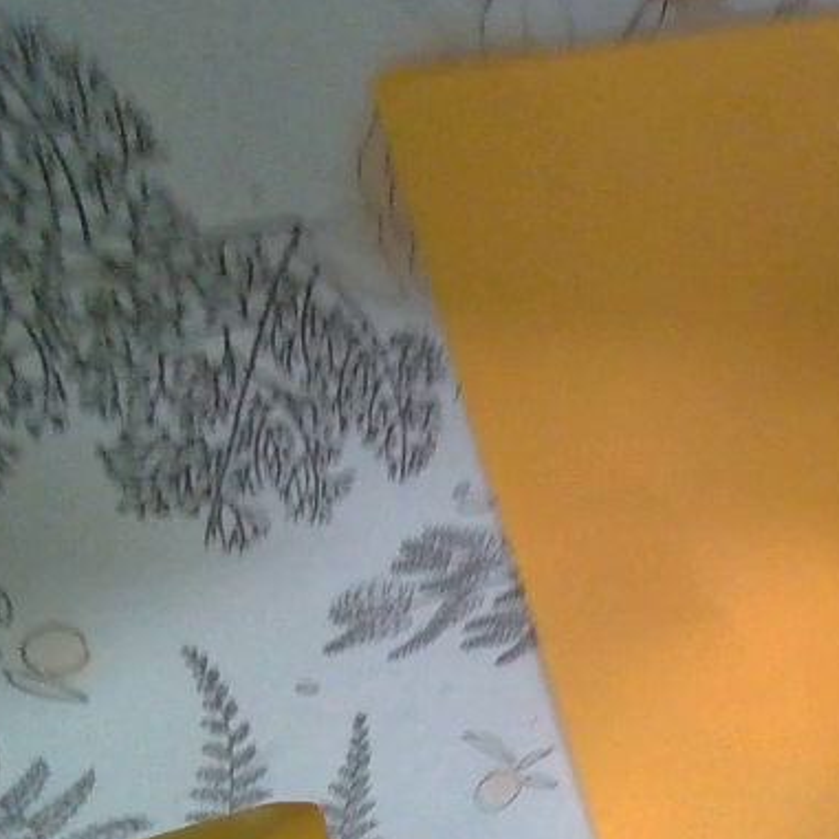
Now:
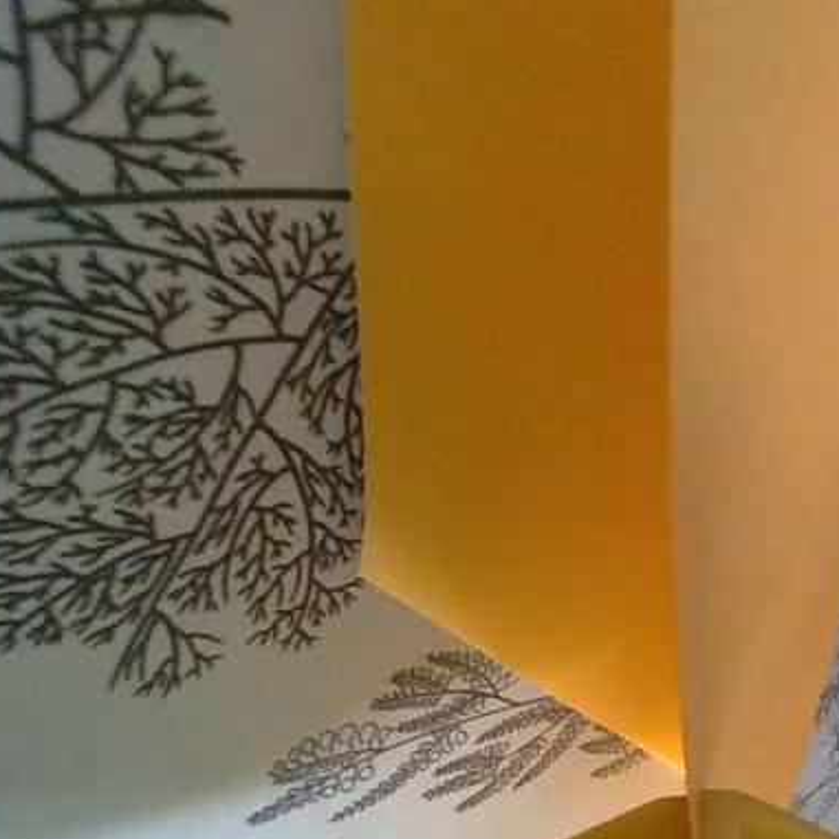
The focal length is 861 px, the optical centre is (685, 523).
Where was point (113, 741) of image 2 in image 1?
[219, 583]
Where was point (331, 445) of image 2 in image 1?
[304, 385]
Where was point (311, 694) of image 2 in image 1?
[344, 559]
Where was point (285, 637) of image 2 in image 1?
[312, 516]
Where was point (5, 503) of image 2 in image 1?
[124, 433]
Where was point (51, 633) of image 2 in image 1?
[166, 511]
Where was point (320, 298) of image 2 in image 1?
[268, 294]
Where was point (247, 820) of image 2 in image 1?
[325, 651]
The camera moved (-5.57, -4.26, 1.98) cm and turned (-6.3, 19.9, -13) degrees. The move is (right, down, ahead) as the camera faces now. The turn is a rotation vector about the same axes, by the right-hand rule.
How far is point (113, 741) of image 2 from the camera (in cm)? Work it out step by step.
In image 1: (219, 583)
Lens distortion: too large to triangulate
Estimated depth ≈ 7.4 cm
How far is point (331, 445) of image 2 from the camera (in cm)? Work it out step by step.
In image 1: (304, 385)
Lens distortion: small
Corrected for the turn = (304, 385) rotated by (6.3, -19.9, 13) degrees = (-89, 87)
Disparity in x = -89 − 331 = -420 px
Pixels from centre = -89 − 685 = -774 px
Depth = (focal length × move right − pixels from centre × move ahead) / disparity = (861 × (-5.57) − (-774) × 1.98) / (-420) = (-4795.77 − (-1532.52)) / (-420) = -3263.25 / (-420) = 7.8 cm
